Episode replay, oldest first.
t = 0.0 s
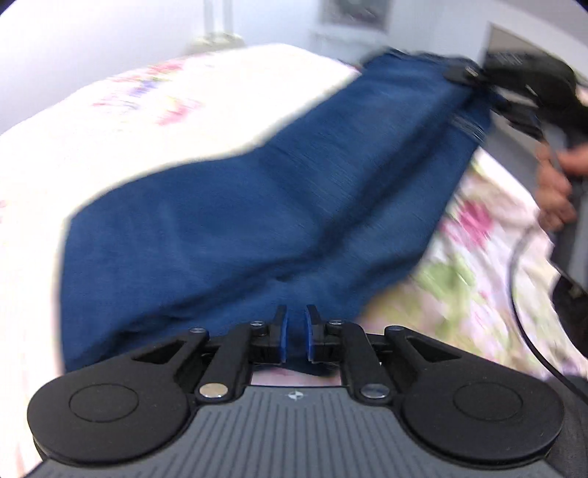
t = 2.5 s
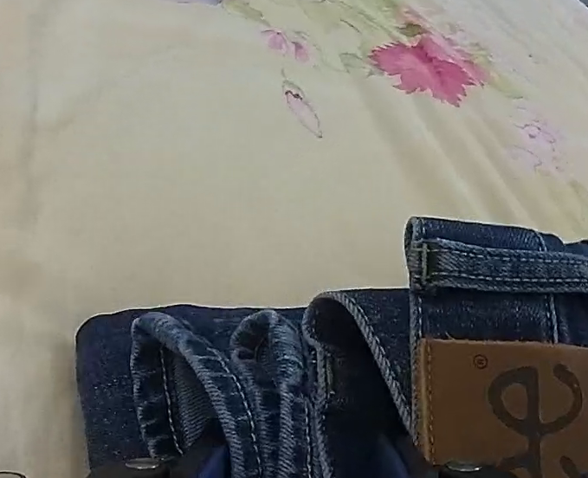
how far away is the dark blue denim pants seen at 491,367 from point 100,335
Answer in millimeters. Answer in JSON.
{"result_mm": 98}
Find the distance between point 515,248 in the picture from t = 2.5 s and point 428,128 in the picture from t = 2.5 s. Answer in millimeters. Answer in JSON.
{"result_mm": 179}
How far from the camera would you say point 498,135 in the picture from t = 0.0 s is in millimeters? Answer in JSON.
{"result_mm": 2106}
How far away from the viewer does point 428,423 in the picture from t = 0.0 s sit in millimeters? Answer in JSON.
{"result_mm": 45}
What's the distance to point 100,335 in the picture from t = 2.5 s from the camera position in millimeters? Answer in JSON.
{"result_mm": 162}
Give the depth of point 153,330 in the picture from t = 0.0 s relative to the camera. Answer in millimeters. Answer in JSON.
{"result_mm": 172}
